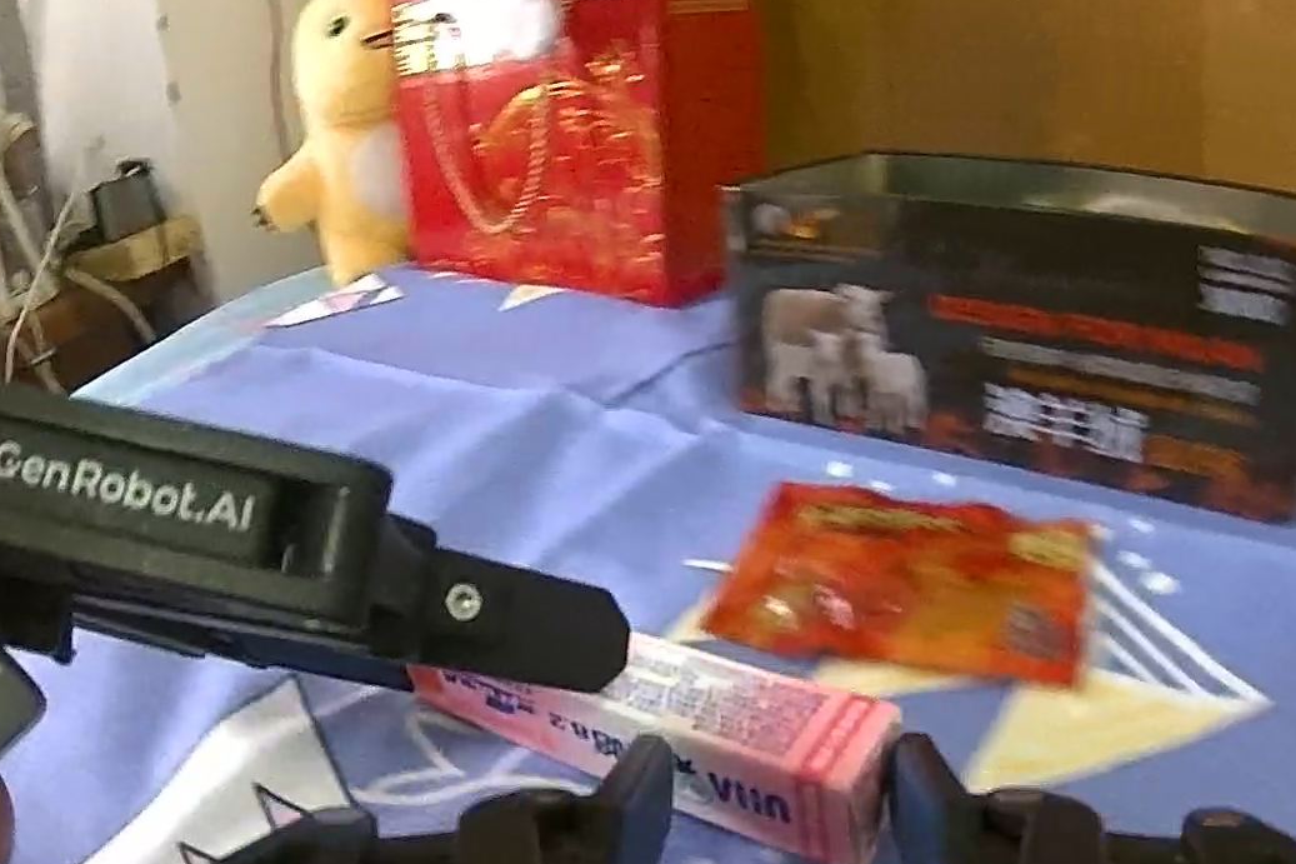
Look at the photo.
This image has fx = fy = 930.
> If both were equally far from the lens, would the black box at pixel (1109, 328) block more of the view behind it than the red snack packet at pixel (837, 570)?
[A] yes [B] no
[A]
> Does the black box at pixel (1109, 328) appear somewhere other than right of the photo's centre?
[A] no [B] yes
[A]
